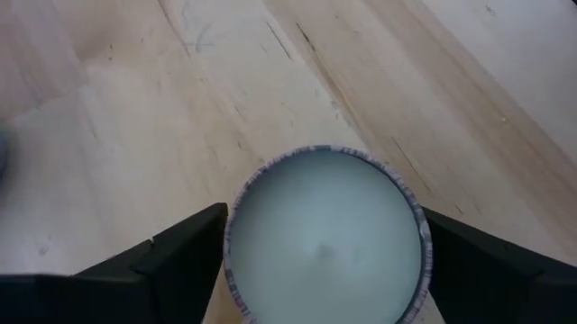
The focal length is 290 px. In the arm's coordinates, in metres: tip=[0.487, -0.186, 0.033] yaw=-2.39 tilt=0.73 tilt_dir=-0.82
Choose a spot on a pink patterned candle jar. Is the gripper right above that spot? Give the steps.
Pink patterned candle jar: at (325, 247)
Going straight down, the gripper lands at: (317, 214)
Error right in the picture ~ 0.000 m
Error up in the picture ~ -0.015 m
Picture right, in the arm's axes = (cos(yaw), sin(yaw)) = (cos(-2.39), sin(-2.39)) = (-0.731, -0.683)
Picture up, in the arm's axes = (-sin(yaw), cos(yaw)) = (0.683, -0.731)
Move = error right * picture right + error up * picture up = 0.000 * (-0.731, -0.683) + (-0.015) * (0.683, -0.731) = (-0.010, 0.011) m
Goal = tip + move = (0.487, -0.186) + (-0.010, 0.011) = (0.477, -0.175) m
Distance to move = sqrt((-0.010)**2 + 0.011**2) = 0.015 m
Lined up (within 0.02 m)? 0.015 < 0.02, so yes
